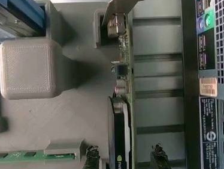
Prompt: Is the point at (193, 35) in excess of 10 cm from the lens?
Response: Yes.

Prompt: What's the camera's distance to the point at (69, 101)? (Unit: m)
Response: 0.255 m.

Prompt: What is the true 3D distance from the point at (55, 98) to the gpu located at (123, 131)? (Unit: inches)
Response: 4.1 in.

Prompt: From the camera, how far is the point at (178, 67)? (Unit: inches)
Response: 10.3 in.

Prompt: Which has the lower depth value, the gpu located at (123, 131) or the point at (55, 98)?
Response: The gpu located at (123, 131).

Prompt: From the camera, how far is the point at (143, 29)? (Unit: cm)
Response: 25.9 cm.

